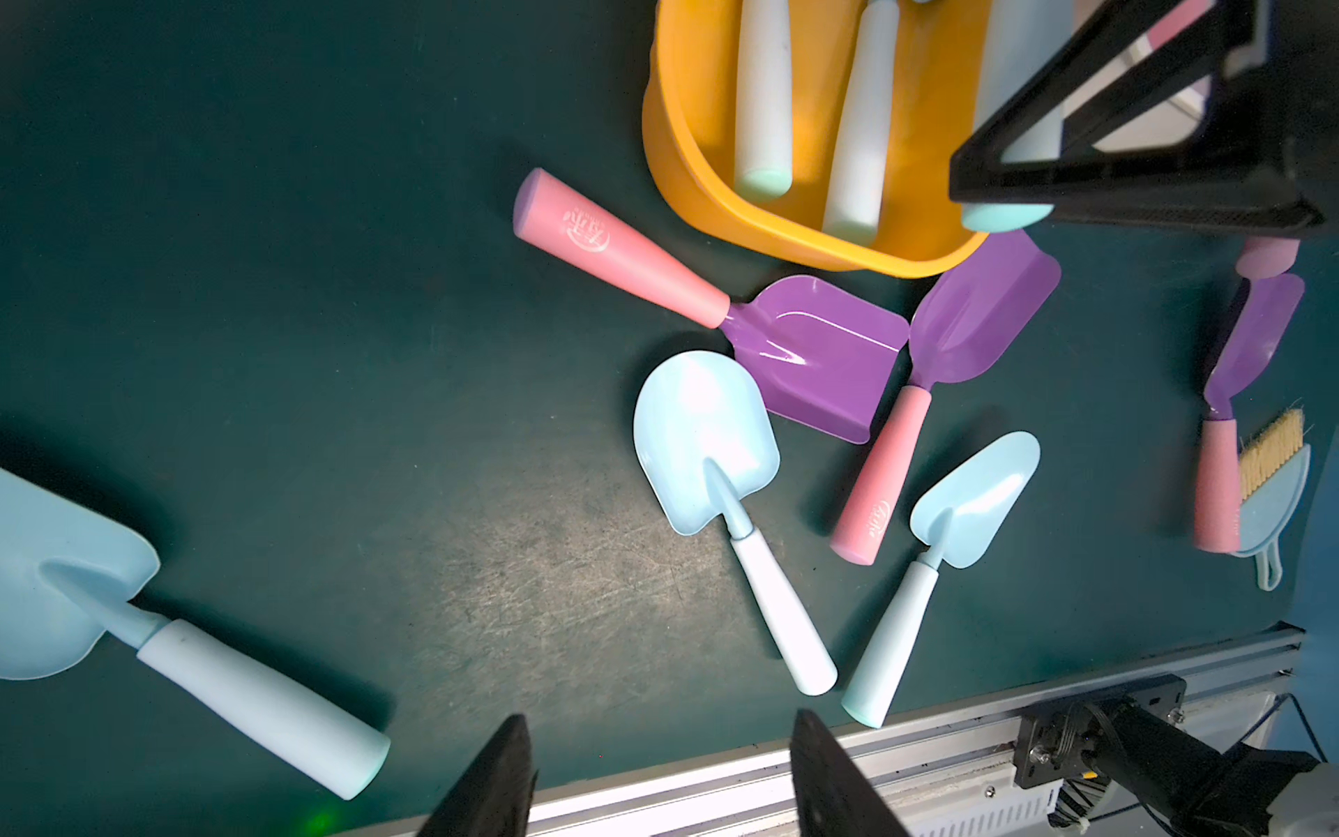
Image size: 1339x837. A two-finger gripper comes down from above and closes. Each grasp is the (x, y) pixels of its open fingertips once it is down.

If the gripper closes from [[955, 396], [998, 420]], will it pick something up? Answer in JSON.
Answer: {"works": false, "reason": "finger_hits_object"}

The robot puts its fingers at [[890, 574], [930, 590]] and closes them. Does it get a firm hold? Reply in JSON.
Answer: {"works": true}

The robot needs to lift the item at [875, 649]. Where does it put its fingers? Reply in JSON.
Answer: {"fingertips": [[868, 582], [941, 596]]}

